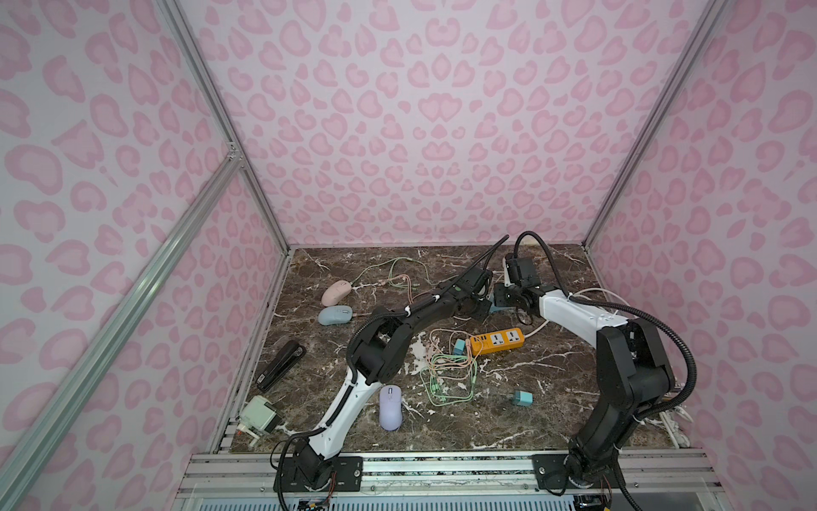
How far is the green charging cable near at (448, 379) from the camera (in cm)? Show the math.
Edges: (420, 379), (477, 379)
Real span ≈ 15.9 cm
Apparent span = 477 - 420 = 57 px
Focal length ≈ 320 px
Distance = focal length × real span / apparent span = 320 × 15.9 / 57 = 89.3 cm
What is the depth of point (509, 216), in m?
1.179
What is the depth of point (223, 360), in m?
0.923
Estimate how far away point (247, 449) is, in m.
0.796
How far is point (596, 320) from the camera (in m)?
0.551
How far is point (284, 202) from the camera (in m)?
1.123
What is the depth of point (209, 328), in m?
0.864
